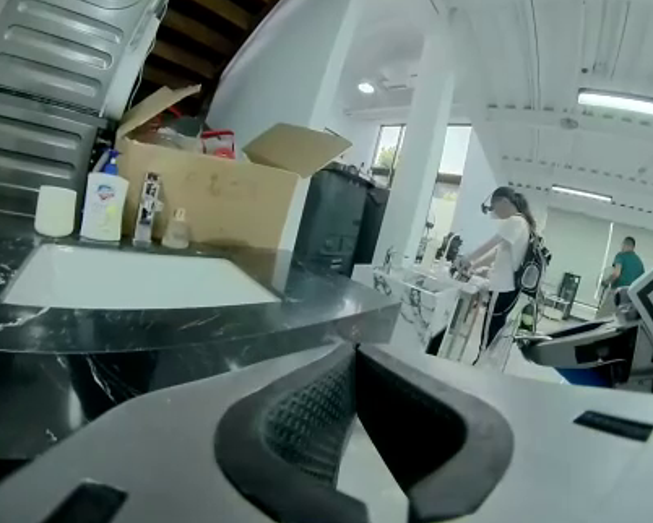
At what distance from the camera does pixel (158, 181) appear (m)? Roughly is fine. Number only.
0.54
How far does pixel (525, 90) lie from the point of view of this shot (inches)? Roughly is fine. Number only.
73
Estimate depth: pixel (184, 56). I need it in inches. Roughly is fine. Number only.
58
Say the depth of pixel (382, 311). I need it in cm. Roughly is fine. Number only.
55
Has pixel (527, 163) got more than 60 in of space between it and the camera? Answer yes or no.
Yes.
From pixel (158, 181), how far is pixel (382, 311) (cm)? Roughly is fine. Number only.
63
